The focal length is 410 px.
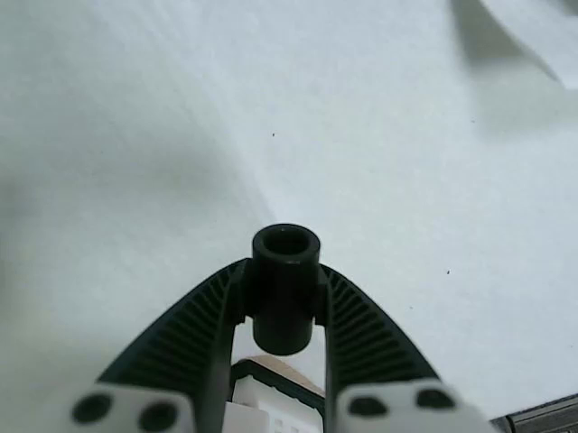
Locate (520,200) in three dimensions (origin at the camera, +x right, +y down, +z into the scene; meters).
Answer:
(0.103, -0.008, 0.190)

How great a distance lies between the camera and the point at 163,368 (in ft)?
0.285

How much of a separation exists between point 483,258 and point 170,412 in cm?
17.3

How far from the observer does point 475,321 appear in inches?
8.50

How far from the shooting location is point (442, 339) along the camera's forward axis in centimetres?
22.1

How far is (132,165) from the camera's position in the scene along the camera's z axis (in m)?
0.191

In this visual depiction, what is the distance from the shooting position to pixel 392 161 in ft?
0.609

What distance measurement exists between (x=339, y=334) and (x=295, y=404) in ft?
0.539

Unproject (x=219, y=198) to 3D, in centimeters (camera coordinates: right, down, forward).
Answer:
(-3.8, -0.9, 19.5)

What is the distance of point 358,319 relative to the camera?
0.105 m

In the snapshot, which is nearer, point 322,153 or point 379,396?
point 379,396

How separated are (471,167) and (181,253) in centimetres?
14.5

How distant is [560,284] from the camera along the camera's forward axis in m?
0.206

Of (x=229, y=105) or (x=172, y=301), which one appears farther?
(x=172, y=301)

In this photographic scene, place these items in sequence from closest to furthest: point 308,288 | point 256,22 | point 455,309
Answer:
point 308,288
point 256,22
point 455,309

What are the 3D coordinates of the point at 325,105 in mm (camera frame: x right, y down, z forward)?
(12, -48, 177)

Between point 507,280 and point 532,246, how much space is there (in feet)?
0.068

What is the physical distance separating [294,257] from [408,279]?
4.28 inches

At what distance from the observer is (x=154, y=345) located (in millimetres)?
93

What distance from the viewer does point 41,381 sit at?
0.797 feet

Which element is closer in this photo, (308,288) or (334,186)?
(308,288)

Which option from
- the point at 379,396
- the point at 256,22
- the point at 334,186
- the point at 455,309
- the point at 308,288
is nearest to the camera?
the point at 379,396

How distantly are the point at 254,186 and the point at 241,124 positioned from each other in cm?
2.9
